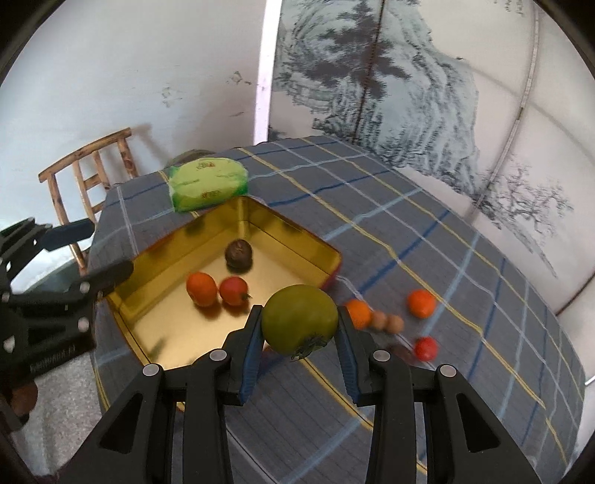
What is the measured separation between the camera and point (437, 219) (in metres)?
0.460

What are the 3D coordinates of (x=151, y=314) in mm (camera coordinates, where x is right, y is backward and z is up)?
(-171, -223, -74)

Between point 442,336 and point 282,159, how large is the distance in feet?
1.659

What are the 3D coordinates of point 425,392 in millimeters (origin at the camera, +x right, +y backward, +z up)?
(46, -61, -50)

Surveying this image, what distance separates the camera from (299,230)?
290 millimetres

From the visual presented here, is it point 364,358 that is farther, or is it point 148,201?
point 148,201

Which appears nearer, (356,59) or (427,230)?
(427,230)

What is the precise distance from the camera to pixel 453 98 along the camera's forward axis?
434 mm

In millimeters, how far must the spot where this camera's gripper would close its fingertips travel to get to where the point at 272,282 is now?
159

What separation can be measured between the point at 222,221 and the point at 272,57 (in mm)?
965

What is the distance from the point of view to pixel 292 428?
0.169 metres

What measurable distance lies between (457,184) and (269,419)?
0.753m

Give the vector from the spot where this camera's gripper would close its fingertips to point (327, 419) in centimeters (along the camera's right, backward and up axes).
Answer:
(2.8, -4.9, -12.7)

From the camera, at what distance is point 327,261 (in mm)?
288

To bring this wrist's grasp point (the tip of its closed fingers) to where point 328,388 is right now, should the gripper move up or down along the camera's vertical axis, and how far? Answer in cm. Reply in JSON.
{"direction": "down", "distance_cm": 10.2}

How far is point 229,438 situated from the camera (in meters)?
0.152

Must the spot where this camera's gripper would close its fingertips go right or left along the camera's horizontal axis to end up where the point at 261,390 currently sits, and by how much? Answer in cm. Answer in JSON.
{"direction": "left", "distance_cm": 3.6}

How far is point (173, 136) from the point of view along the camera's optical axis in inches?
32.27

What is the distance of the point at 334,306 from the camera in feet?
0.354

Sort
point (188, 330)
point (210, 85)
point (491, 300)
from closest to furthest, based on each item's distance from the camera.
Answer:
1. point (188, 330)
2. point (491, 300)
3. point (210, 85)

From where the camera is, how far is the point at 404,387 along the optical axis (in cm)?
5.9

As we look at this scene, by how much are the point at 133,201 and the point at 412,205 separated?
60.2cm

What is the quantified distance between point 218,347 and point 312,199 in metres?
0.309

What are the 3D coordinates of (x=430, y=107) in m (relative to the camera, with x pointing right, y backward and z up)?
(0.403, -0.502, 0.436)

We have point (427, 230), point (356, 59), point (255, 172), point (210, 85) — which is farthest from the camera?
point (210, 85)

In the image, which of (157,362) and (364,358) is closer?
(364,358)

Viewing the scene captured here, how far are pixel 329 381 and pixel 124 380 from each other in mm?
221
